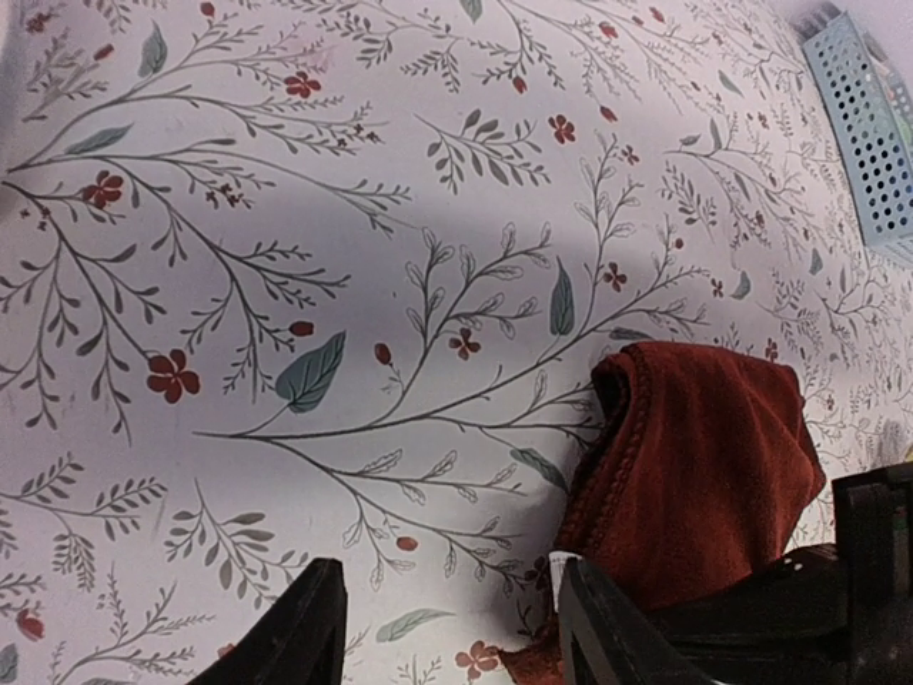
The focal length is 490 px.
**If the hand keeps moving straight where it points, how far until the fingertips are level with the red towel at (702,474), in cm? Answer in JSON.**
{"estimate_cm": 8.0}

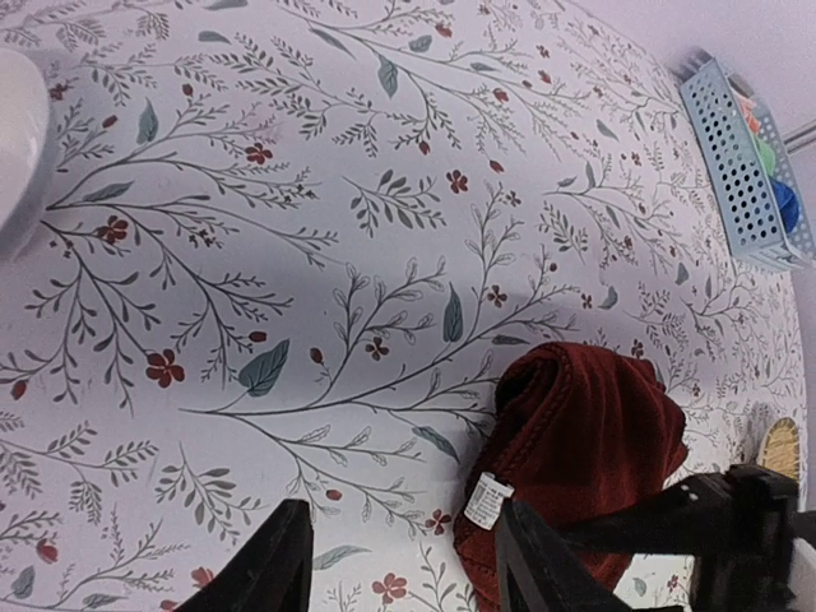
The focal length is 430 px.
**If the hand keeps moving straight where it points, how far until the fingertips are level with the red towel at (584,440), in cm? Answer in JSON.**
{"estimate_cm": 8.8}

